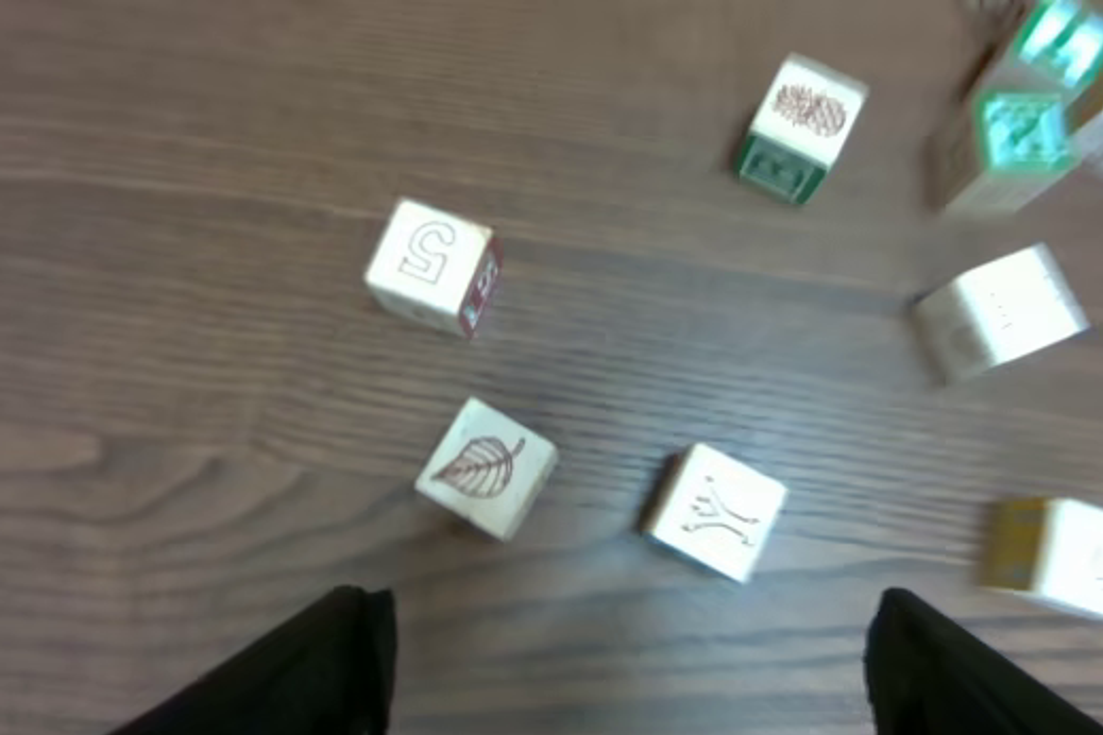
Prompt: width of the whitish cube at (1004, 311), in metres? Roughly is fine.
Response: It's about 0.03 m across.

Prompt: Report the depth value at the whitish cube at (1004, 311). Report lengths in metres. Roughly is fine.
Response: I'd say 0.21 m.

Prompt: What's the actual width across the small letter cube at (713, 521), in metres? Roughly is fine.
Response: 0.03 m, roughly.

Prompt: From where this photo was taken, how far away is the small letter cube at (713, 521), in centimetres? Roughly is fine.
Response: Close to 19 cm.

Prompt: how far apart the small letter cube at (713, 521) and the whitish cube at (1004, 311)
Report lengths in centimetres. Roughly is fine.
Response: Straight line: 11 cm.

